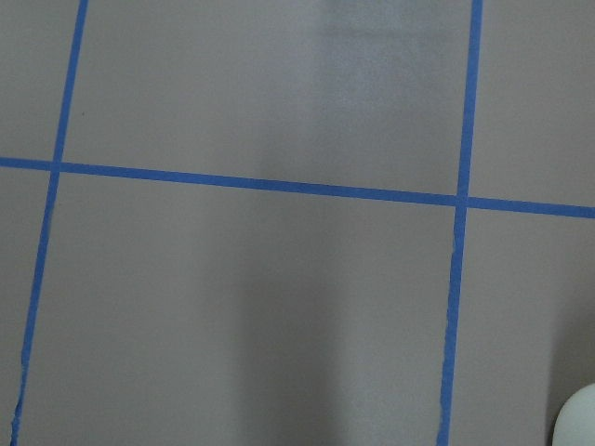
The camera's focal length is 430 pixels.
| point (401, 241) distance to camera | 398 millimeters |
| distance from camera to point (116, 237) | 429 millimeters |
| point (429, 356) depth estimate | 387 millimeters |
| point (313, 424) / point (429, 356) distance | 122 millimeters |
